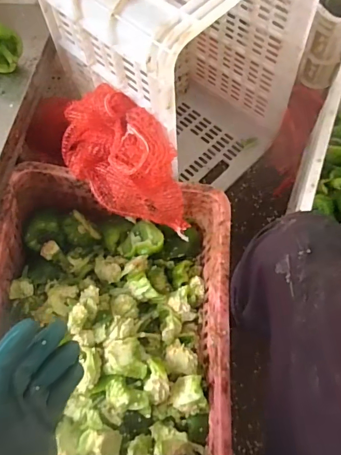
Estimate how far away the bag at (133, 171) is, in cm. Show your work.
Opposite edges: (67, 106), (186, 239)
Real span ≈ 27.0 cm
Span in pixels = sqrt((186 - 67)^2 + (239 - 106)^2) = 178 px
Focal length ≈ 400 px
Distance from the camera = focal length * real span / span in pixels = 400 * 27.0 / 178 = 60.7 cm
